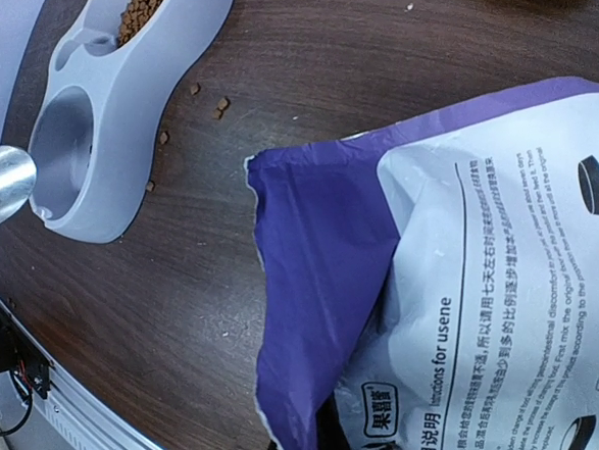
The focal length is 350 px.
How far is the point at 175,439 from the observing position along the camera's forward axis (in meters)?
0.267

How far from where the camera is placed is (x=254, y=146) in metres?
0.235

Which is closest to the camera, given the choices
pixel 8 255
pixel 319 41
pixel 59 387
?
pixel 319 41

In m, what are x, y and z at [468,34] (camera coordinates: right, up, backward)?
(0.109, 0.124, -0.182)

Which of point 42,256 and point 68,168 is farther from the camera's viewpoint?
point 42,256

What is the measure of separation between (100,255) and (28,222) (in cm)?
18.1

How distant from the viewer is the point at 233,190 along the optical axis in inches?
9.50

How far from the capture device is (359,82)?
0.685ft

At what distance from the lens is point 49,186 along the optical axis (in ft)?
0.937

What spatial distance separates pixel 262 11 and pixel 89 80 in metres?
0.154

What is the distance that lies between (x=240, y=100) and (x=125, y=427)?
1.119 feet

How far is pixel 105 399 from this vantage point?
11.93 inches

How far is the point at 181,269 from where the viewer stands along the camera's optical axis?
0.258 metres

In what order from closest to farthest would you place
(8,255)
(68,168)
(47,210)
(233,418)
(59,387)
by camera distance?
(233,418), (47,210), (68,168), (59,387), (8,255)

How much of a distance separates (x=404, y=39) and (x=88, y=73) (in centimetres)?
25.0

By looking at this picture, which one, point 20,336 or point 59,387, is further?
point 20,336

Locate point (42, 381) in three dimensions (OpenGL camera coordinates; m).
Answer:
(-0.347, -0.208, -0.343)

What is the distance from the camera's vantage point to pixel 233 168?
241mm

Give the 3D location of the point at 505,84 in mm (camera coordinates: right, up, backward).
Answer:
(127, 87, -175)

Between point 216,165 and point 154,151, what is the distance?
0.224 feet

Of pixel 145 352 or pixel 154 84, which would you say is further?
pixel 145 352

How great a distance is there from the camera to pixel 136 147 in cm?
25.4

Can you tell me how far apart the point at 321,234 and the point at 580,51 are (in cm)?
21.9
